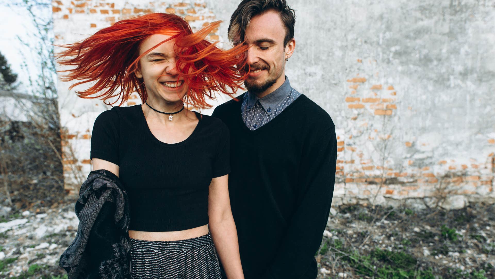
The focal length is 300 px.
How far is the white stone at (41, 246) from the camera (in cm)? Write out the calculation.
Endpoints: (34, 247), (49, 244)
Actual size ≈ 17.8 cm
Size in the image = √((49 − 34)² + (247 − 244)²) = 15 px
Distance from the camera = focal length × actual size ÷ size in the image = 300 × 17.8 ÷ 15 = 356.0 cm
